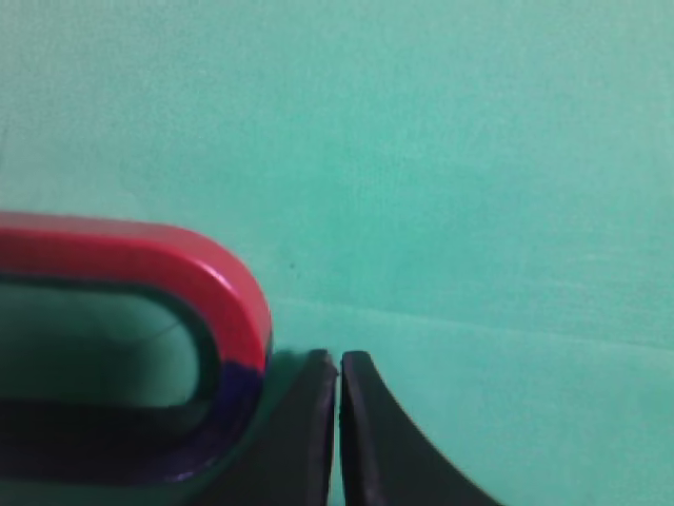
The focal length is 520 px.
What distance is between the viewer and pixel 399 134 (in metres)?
0.13

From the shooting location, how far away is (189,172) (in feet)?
0.42

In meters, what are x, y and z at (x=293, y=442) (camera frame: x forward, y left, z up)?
(0.078, 0.007, -0.031)

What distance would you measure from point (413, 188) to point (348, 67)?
0.110 ft

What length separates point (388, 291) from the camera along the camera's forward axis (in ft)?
0.44

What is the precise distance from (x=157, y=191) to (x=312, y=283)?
4.5 cm

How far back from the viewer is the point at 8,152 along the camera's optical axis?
127 mm

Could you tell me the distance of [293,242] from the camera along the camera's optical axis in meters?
0.13

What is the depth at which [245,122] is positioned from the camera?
0.13 meters

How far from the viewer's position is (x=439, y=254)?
5.26 inches

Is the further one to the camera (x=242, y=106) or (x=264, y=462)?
(x=242, y=106)

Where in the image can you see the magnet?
[127,347]

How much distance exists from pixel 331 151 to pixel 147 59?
49mm

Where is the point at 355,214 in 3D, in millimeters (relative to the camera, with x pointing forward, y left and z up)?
(131, -4, 5)

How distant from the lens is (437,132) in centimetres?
12.9

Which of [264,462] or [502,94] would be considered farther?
[502,94]

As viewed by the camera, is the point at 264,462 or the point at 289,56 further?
the point at 289,56
